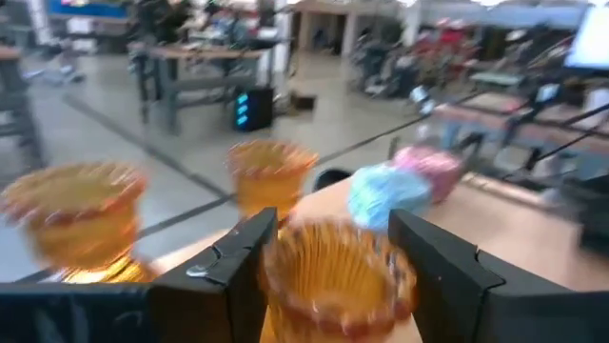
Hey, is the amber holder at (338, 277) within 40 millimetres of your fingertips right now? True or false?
true
